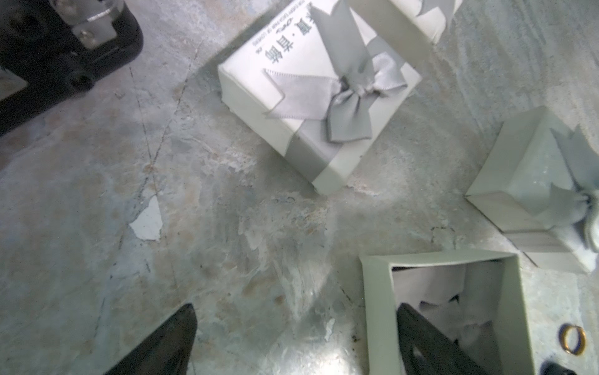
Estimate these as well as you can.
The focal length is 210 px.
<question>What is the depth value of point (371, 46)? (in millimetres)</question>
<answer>about 105 millimeters</answer>
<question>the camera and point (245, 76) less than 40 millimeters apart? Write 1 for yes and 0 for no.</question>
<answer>0</answer>
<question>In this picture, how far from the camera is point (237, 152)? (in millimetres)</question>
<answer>about 124 millimeters</answer>
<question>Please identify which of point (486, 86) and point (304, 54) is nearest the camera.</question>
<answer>point (304, 54)</answer>
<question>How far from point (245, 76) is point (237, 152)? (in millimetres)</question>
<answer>about 44 millimeters</answer>
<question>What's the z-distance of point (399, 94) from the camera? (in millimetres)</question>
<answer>about 105 millimeters</answer>
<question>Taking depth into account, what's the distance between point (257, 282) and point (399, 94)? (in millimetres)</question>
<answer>about 118 millimeters</answer>
